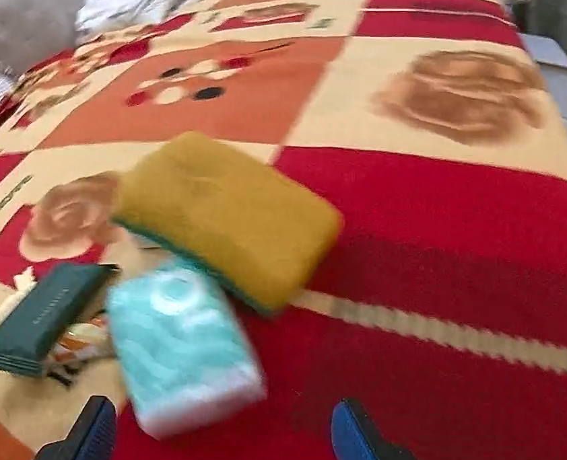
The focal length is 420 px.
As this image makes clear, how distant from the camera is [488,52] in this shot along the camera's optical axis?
0.389 m

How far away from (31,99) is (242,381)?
1108 millimetres

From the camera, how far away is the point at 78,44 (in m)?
1.419

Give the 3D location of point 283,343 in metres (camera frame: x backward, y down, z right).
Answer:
(-0.186, 0.052, 0.001)

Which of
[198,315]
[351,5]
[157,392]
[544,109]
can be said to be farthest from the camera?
[351,5]

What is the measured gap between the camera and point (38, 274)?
0.259m

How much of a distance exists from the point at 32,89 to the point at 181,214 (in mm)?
1121

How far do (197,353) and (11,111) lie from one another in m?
1.124

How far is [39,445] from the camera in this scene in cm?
16.0

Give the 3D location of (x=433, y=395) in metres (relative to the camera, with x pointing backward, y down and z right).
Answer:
(-0.156, 0.065, 0.065)

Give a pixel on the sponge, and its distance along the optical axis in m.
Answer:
(235, 212), 0.189 m

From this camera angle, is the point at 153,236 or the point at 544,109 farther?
the point at 544,109

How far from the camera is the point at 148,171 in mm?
194

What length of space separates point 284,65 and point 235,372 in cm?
36.9

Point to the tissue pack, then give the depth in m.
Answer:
(184,354), 0.157 m

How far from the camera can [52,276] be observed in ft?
0.749

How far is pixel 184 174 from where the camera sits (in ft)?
0.642

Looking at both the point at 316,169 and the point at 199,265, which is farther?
the point at 316,169

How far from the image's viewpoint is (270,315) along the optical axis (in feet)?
0.606
